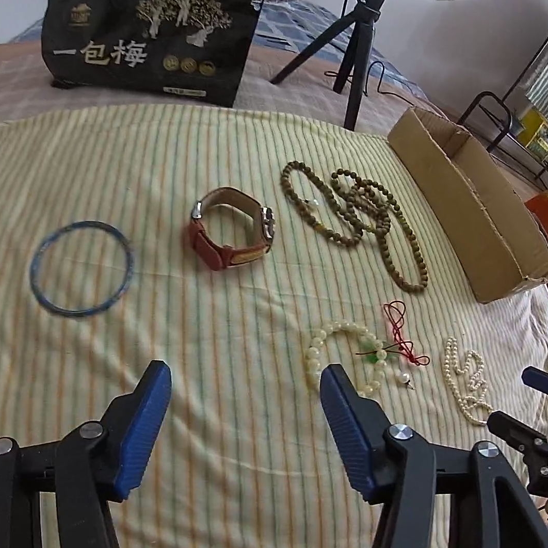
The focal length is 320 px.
If you cut the picture in two and binned the half without the part of the black snack bag located at (x=174, y=33), which half, left or right, did you bin?
[1] right
[2] left
=> [1] right
After mirroring the image left-to-right, is the black snack bag located at (x=174, y=33) on the right or left side?
[1] left
[2] right
=> [2] right
